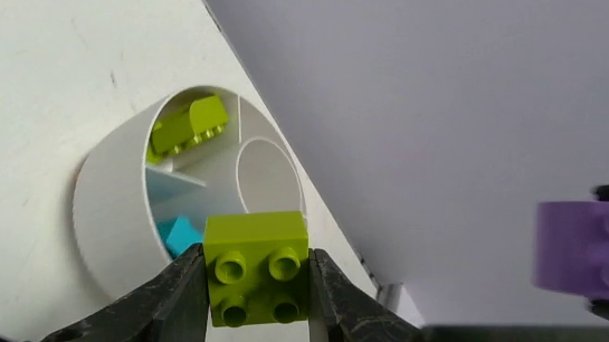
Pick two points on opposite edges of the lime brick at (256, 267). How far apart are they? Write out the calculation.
Physical span ~ 3.5 cm
Edge pixels: (253, 214), (260, 323)
Span in pixels = sqrt((260 - 253)**2 + (323 - 214)**2) = 109 px
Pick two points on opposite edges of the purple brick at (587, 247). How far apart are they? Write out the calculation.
Physical span ~ 3.1 cm
Edge pixels: (587, 201), (587, 297)
Span in pixels = 297 - 201 = 96 px
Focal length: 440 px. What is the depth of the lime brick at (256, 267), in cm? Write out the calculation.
Distance from the camera = focal length * physical span / span in pixels = 440 * 3.5 / 109 = 14.1 cm
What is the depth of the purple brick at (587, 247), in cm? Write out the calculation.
Distance from the camera = focal length * physical span / span in pixels = 440 * 3.1 / 96 = 14.2 cm
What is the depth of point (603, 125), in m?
0.444
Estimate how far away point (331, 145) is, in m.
0.565
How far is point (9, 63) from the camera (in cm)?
27.4
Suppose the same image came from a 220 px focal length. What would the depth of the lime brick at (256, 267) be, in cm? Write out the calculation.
Distance from the camera = focal length * physical span / span in pixels = 220 * 3.5 / 109 = 7.1 cm
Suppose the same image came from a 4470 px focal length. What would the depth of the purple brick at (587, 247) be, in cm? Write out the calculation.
Distance from the camera = focal length * physical span / span in pixels = 4470 * 3.1 / 96 = 144.3 cm
